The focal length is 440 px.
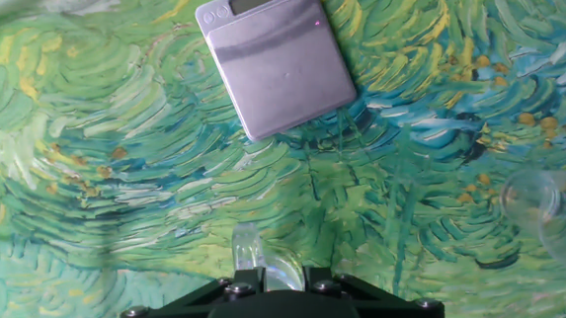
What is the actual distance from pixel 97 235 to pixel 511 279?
387 mm

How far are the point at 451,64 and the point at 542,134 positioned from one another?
0.350 ft

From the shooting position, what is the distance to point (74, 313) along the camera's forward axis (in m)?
0.424

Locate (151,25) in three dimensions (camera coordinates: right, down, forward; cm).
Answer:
(-11.7, -11.9, 40.0)

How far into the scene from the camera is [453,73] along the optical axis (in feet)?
1.322

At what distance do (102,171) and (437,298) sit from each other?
33.2cm

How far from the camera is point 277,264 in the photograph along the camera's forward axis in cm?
41.6

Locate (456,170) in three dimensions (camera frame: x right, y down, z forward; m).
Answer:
(0.161, 0.010, 0.411)

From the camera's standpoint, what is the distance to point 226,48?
1.276 ft

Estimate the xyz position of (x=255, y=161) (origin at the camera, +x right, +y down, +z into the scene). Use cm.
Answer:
(-2.5, 0.2, 41.0)

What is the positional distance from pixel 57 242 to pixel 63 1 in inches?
8.53

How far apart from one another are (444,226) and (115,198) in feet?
0.998

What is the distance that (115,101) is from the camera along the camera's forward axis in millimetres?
406

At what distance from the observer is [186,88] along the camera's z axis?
1.328 feet

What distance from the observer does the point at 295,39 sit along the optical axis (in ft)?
1.273

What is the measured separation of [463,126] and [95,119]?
13.19 inches

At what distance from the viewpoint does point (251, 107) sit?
1.289 ft

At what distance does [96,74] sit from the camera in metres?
0.404
